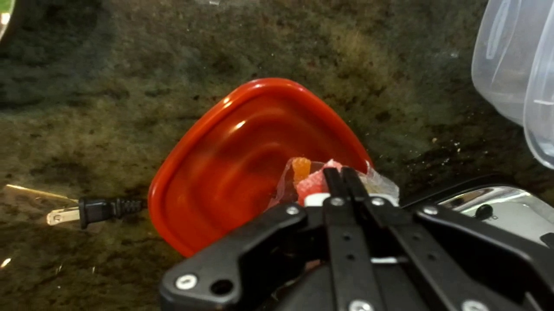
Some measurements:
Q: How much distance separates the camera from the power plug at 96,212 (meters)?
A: 0.205 m
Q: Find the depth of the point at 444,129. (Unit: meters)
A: 0.274 m
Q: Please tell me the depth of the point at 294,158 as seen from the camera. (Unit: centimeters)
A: 23.5 cm
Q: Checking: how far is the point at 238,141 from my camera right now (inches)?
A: 8.8 in
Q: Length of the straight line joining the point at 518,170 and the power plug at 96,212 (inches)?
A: 14.6 in
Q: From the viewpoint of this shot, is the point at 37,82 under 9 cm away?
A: no
